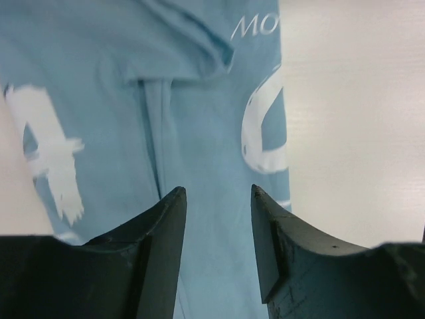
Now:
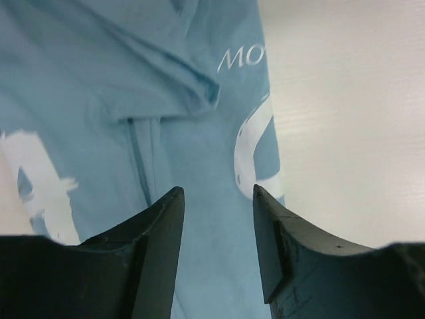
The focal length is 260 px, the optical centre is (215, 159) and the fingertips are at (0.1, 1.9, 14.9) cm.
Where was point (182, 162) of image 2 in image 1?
[191, 129]
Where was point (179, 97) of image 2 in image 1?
[193, 60]
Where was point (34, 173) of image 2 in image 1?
[41, 131]
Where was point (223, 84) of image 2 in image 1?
[237, 50]
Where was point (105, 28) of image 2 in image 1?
out of view
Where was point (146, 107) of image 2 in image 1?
[159, 68]
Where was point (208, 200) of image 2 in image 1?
[214, 171]
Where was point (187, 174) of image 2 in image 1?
[194, 143]
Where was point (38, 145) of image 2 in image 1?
[46, 103]
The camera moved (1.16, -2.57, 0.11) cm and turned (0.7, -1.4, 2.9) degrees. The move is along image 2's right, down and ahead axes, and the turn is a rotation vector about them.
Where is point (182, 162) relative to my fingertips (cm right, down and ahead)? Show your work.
In image 1: (191, 129)
Lens distortion: small
Without the rotation = (191, 129) rotated by (-0.7, 1.4, -2.9) degrees = (196, 133)
Disparity in y = 133 − 162 = -29 px
Pixels from centre = 133 − 159 = -26 px
Depth = (focal length × move down − pixels from centre × move ahead) ÷ disparity = (260 × (-2.57) − (-26) × 0.11) ÷ (-29) = (-668.2 − (-2.86)) ÷ (-29) = -665.34 ÷ (-29) = 22.9 cm
Right of the camera = (x − centre x) × depth ÷ focal length = (182 − 215) × 22.9 ÷ 260 = -2.9 cm
Down from the camera = (y − centre y) × depth ÷ focal length = (162 − 159) × 22.9 ÷ 260 = 0.3 cm
Offset = (right, down, depth) − fingertips = (-2.9, 0.3, 22.9) − (0.1, 1.9, 14.9) = (-3.0, -1.6, 8.0) cm
Would the fingertips close on that exact spot? no
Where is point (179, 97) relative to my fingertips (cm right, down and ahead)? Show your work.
In image 1: (193, 60)
Lens distortion: small
Without the rotation = (193, 60) rotated by (-0.7, 1.4, -2.9) degrees = (195, 65)
Disparity in y = 65 − 97 = -32 px
Pixels from centre = 65 − 159 = -94 px
Depth = (focal length × move down − pixels from centre × move ahead) ÷ disparity = (260 × (-2.57) − (-94) × 0.11) ÷ (-32) = (-668.2 − (-10.34)) ÷ (-32) = -657.86 ÷ (-32) = 20.6 cm
Right of the camera = (x − centre x) × depth ÷ focal length = (179 − 215) × 20.6 ÷ 260 = -2.9 cm
Down from the camera = (y − centre y) × depth ÷ focal length = (97 − 159) × 20.6 ÷ 260 = -4.9 cm
Offset = (right, down, depth) − fingertips = (-2.9, -4.9, 20.6) − (0.1, 1.9, 14.9) = (-3.0, -6.8, 5.7) cm
Would the fingertips close on that exact spot? no
